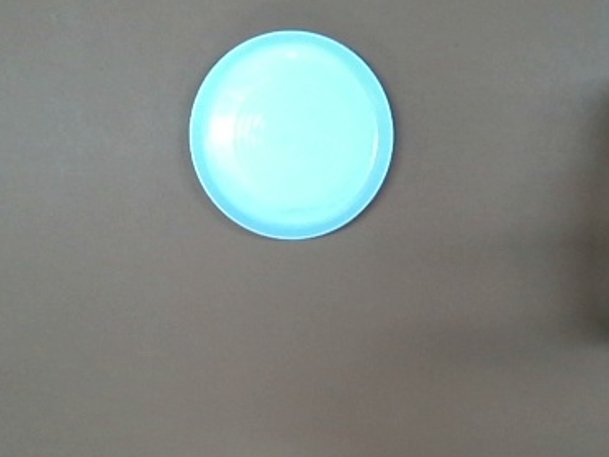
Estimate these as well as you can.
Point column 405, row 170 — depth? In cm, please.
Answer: 60.8 cm
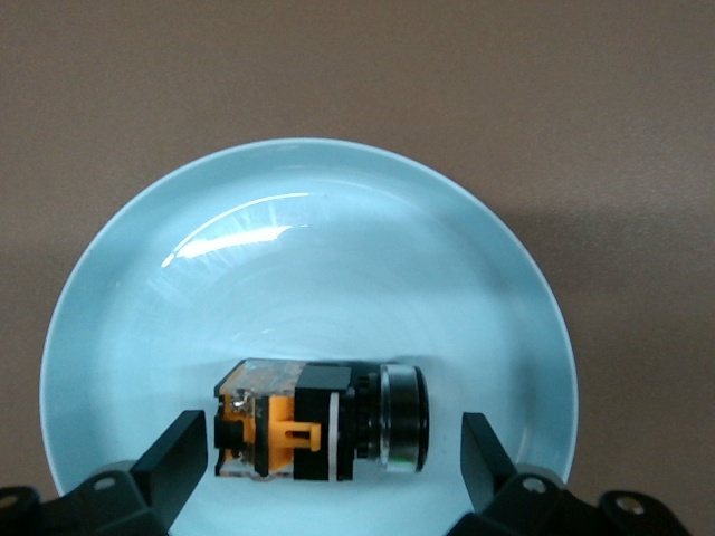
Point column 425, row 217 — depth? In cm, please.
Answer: 15.1 cm
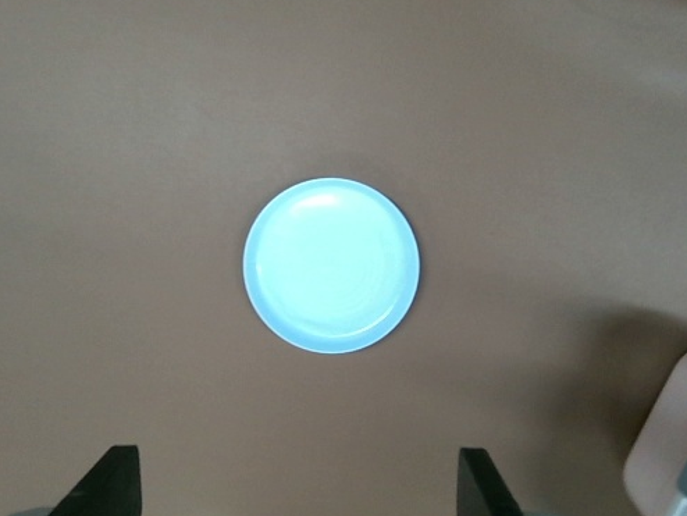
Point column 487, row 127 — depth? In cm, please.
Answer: 56.2 cm
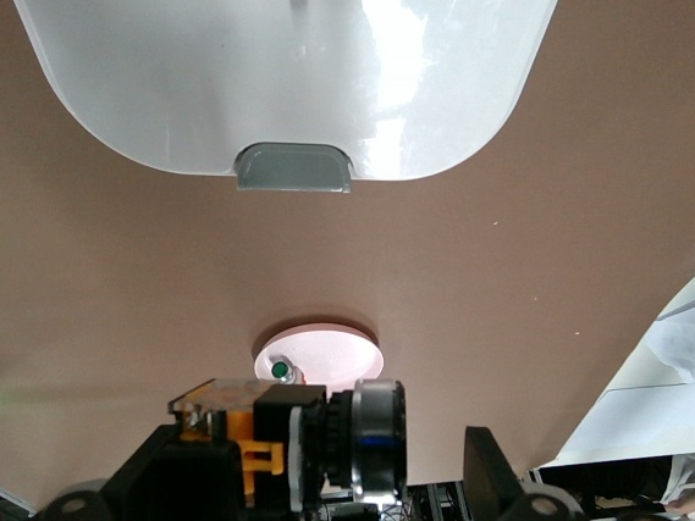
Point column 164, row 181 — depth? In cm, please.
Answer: 44.8 cm
